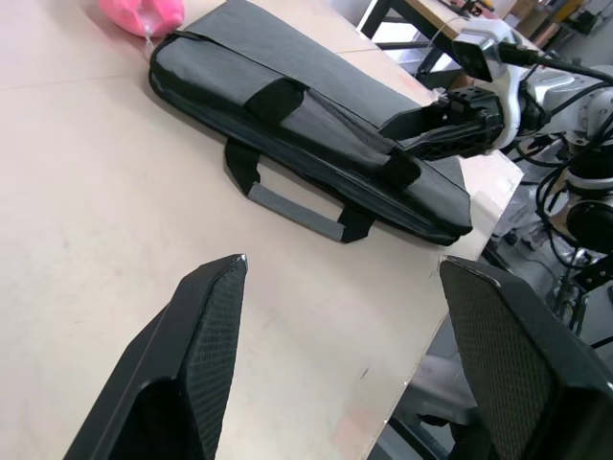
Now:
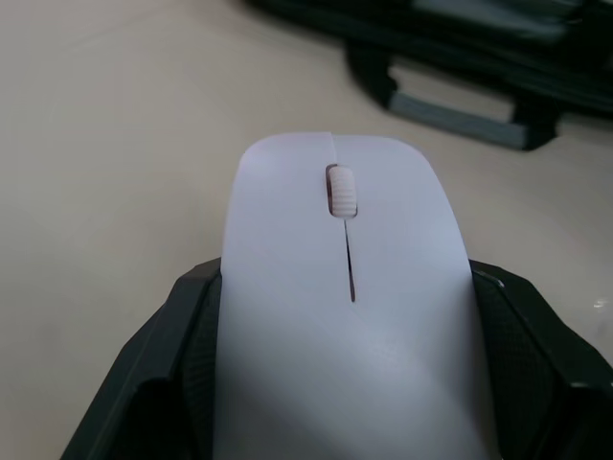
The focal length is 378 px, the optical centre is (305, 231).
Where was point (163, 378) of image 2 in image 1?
on the gripper
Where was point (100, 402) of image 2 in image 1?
on the gripper
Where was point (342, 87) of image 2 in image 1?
[216, 173]
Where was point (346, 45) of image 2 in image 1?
[226, 142]
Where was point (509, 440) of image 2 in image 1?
on the gripper
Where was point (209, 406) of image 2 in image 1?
on the gripper
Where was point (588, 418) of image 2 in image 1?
on the gripper
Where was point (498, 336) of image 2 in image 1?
on the gripper
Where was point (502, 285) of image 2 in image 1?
on the gripper
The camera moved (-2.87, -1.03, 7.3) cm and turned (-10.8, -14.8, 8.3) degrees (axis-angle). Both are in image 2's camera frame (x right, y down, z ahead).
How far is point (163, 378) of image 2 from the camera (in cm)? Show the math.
Match in image 1: it moves with the camera, so can't triangulate
Estimated depth: about 5.6 cm
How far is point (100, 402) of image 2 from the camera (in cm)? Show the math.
Match in image 1: it moves with the camera, so can't triangulate
Estimated depth: about 5.7 cm
